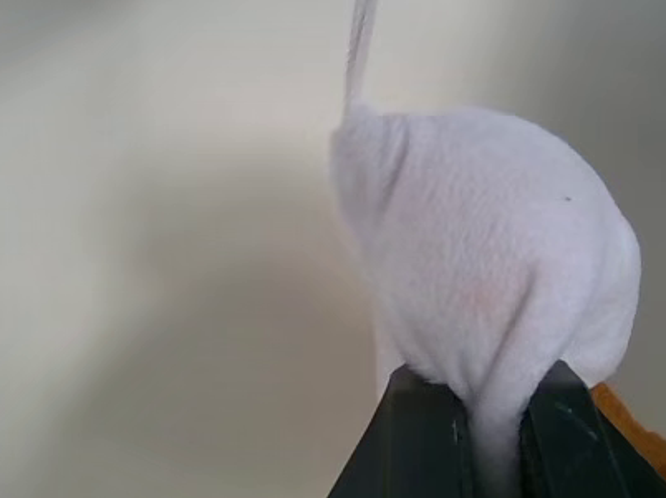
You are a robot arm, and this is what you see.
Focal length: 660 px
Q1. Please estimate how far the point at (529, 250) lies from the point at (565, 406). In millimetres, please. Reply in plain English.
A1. Just about 19 millimeters.

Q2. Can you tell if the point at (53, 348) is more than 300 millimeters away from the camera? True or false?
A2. false

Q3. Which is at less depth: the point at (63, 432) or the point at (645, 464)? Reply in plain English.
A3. Pretty sure it's the point at (645, 464).

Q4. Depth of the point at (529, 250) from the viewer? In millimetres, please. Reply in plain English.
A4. That's 75 millimeters.

